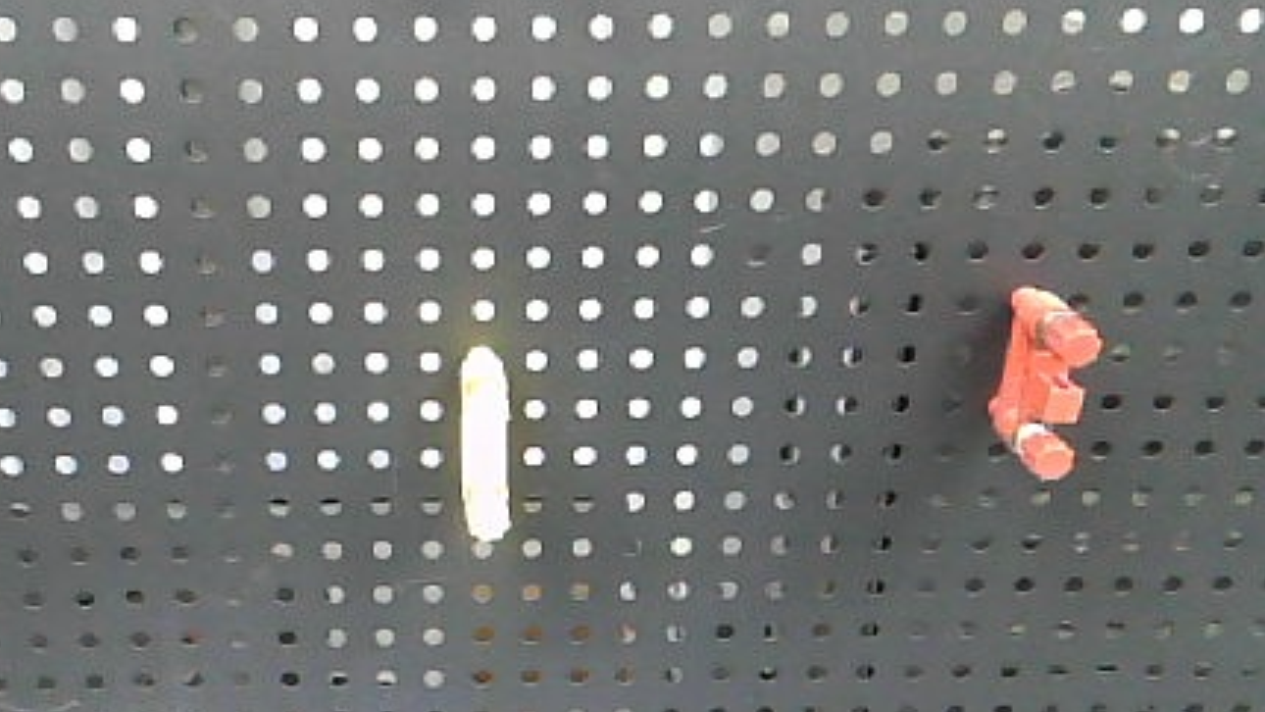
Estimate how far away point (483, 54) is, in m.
0.390
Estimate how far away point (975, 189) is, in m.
0.411
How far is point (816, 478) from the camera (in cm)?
44.7
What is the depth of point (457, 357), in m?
0.428
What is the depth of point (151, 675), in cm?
47.4
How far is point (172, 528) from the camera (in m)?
0.450
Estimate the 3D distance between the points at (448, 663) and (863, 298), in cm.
17.3
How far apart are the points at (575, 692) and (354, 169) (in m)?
0.184
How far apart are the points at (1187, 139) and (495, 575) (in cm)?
23.5
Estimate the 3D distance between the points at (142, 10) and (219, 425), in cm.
11.8
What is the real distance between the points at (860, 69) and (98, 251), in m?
0.218
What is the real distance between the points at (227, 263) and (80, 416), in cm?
6.5
